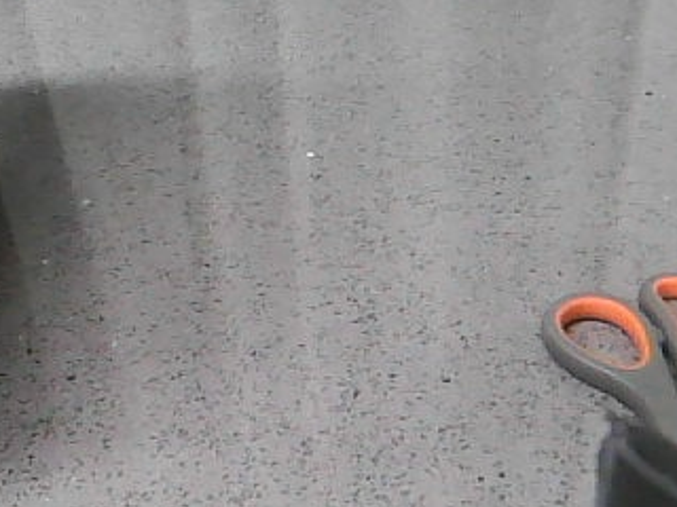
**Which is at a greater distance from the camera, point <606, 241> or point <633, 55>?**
Point <633, 55>

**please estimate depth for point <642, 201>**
0.495 metres

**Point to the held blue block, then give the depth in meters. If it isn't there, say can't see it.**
can't see it

